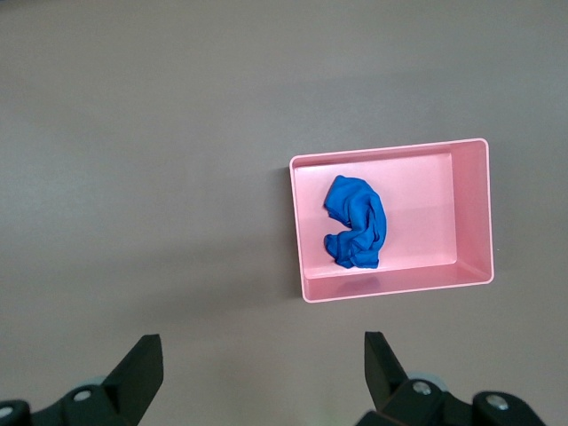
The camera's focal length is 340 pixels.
In the actual world, pixel (138, 136) is how far from the pink bin at (390, 288)? (Unit: m)
~0.527 metres.

Estimate how far from the lens the pink bin at (390, 288) is. (Unit: m)
~0.584 metres.

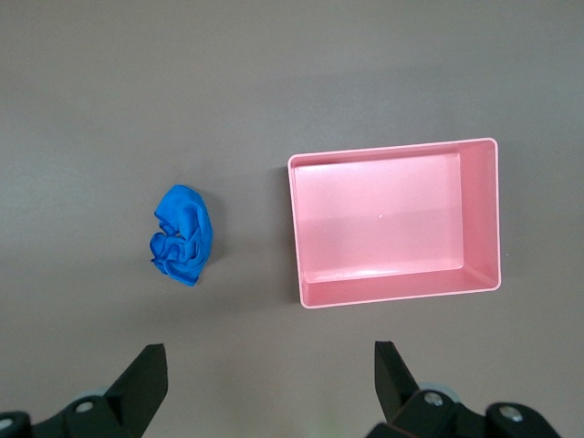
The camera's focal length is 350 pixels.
In the actual world, the pink opaque rectangular bin at (394, 222) is how far from pixel (107, 281)? (Unit: m)
~0.538 metres.

Estimate how far from the lens the pink opaque rectangular bin at (394, 222) is. (Unit: m)
~0.636 metres.

